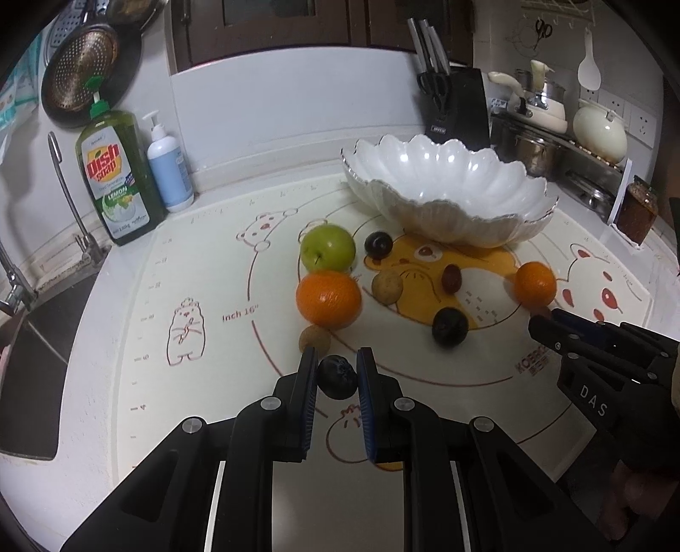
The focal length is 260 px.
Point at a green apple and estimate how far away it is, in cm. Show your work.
Location: (327, 249)
Edge pixels: (300, 247), (355, 246)
Apparent size = sqrt((355 - 300)^2 + (247 - 246)^2) = 55 px
Real size ≈ 4.7 cm
Distance from the camera = focal length * real size / apparent size = 260 * 4.7 / 55 = 22.2 cm
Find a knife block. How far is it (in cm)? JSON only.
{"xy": [457, 106], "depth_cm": 38.7}
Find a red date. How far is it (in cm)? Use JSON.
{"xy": [451, 278], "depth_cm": 21.0}
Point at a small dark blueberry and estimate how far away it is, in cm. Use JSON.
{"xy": [338, 377], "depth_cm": 10.8}
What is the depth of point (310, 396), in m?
0.084
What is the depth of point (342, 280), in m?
0.183
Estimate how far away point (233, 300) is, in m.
0.227
